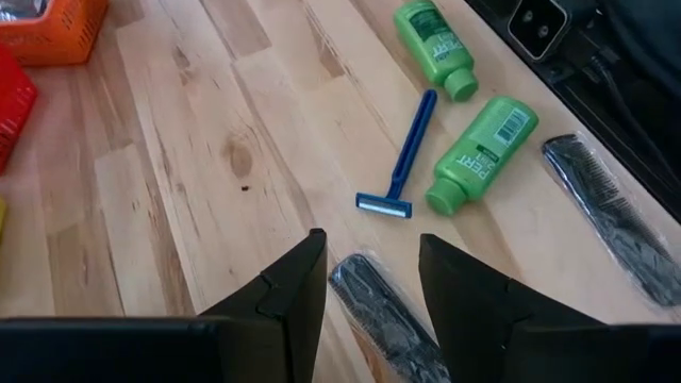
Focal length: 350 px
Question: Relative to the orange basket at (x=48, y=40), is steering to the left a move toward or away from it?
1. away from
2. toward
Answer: 2

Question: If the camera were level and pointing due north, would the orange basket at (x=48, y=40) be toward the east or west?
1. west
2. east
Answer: 1

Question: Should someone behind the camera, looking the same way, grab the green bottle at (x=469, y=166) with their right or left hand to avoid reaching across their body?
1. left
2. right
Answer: 2

